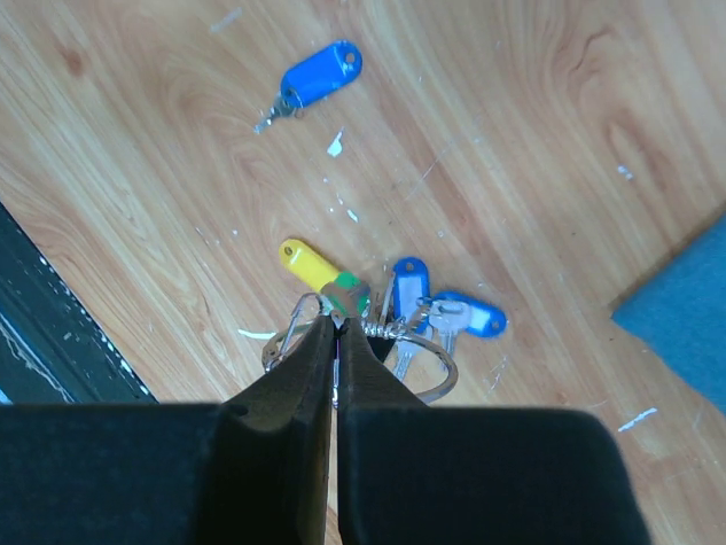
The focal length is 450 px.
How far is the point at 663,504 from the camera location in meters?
0.297

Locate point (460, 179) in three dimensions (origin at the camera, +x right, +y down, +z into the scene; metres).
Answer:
(0.056, -0.053, 0.256)

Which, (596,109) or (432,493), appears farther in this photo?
(596,109)

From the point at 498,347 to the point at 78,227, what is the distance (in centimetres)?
29.7

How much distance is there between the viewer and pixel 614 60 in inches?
8.86

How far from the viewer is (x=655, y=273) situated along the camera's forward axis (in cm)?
25.2

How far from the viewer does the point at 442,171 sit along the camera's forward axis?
0.840 ft

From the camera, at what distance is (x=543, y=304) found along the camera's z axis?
26.9cm

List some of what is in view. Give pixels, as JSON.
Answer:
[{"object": "keyring", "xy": [444, 363]}]

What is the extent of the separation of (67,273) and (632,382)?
1.283ft

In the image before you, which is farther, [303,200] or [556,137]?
[303,200]

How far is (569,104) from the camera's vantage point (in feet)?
0.770

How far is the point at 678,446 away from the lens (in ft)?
0.927

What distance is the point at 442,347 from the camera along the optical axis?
283 millimetres

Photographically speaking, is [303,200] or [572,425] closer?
[572,425]

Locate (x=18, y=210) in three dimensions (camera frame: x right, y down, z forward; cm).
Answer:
(-24.5, -4.4, 31.2)

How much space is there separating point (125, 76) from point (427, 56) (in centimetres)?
18.4

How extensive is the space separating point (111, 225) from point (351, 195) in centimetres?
17.0
